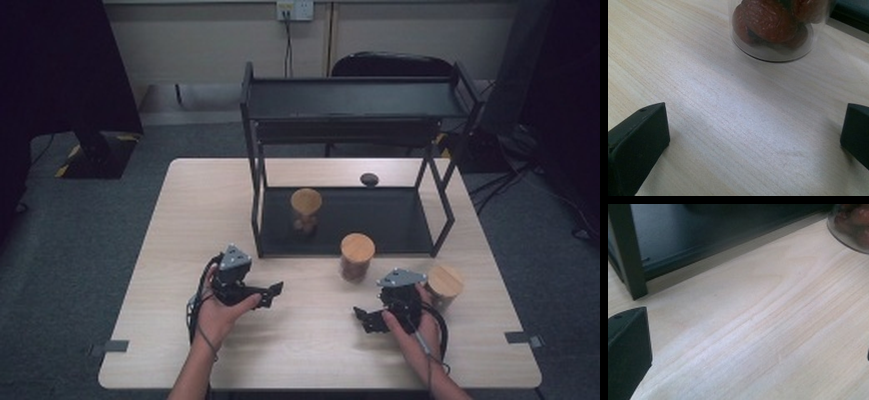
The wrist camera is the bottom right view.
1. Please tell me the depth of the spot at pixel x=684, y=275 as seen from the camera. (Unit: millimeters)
About 170 millimeters
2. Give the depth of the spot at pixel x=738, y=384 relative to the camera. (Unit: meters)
About 0.133 meters
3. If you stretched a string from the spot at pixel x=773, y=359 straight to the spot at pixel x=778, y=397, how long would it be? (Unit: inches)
About 0.8 inches
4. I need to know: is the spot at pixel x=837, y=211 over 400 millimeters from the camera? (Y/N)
N
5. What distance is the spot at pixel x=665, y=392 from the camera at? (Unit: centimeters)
About 12.4 centimeters
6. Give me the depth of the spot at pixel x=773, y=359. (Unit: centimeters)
About 14.5 centimeters
